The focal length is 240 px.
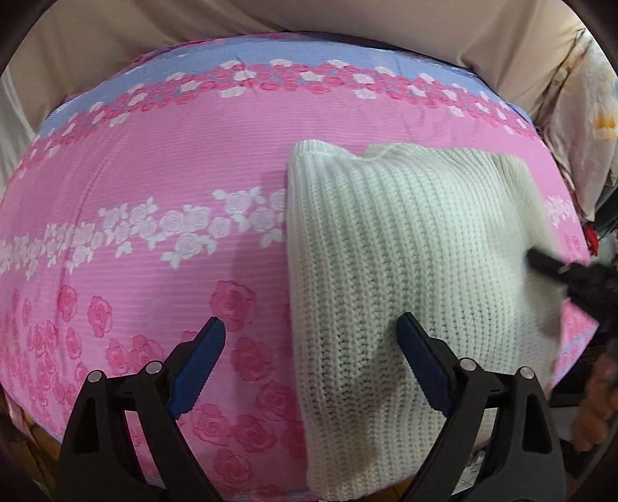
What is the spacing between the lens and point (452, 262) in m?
0.123

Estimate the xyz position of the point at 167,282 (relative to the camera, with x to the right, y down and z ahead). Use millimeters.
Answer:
(-116, 25, 172)

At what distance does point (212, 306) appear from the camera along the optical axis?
17.0cm

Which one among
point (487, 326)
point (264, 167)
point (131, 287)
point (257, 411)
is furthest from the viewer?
point (264, 167)

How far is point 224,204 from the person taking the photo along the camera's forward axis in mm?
203

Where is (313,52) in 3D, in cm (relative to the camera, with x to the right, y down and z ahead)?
(1.1, -39.0, 34.7)

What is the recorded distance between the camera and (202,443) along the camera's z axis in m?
0.126

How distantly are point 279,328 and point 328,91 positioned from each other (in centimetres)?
31.7

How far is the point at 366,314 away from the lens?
0.117 metres

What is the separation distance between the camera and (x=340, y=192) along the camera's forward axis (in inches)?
5.72

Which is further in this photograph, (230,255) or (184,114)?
(184,114)

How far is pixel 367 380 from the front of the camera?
0.356ft

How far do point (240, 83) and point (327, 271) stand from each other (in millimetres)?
323

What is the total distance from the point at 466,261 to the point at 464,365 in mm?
82

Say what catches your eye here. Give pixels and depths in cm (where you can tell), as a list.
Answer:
- cream knitted garment (406, 270): 12.1 cm
- pink rose-patterned sheet (173, 184): 20.6 cm
- floral cloth (579, 108)

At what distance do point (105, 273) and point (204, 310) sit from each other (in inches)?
4.58

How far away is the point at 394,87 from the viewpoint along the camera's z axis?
32.0cm

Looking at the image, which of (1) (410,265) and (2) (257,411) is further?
(2) (257,411)
